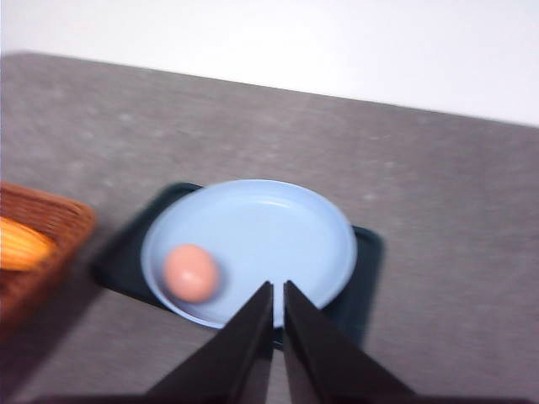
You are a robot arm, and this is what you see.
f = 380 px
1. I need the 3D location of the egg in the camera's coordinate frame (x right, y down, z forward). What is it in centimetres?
(-7.4, 5.8, 32.4)
